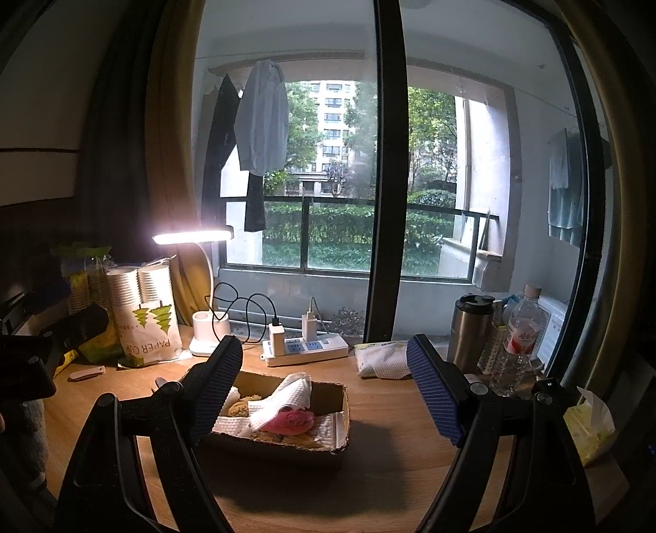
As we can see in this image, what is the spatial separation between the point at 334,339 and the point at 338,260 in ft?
0.73

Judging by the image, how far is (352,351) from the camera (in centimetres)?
57.4

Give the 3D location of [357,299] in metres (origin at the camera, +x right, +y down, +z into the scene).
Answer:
(0.095, 0.091, 0.715)

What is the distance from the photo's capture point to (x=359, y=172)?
631 millimetres

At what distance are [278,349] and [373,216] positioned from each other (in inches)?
15.86

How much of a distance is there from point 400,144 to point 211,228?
46.8cm

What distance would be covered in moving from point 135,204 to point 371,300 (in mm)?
653

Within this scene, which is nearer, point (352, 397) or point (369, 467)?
point (369, 467)

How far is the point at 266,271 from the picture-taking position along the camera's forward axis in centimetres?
72.1

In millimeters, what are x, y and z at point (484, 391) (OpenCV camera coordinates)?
(55, 43, 67)

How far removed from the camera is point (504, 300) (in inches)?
17.77

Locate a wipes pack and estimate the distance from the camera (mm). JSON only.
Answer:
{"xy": [383, 359], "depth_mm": 484}

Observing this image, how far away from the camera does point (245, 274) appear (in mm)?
725

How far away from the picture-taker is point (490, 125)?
1.867ft

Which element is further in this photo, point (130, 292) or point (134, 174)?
point (134, 174)

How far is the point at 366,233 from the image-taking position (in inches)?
26.32

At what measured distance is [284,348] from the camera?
0.50m

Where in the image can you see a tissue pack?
[588, 431]

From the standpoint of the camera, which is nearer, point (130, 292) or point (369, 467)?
point (369, 467)
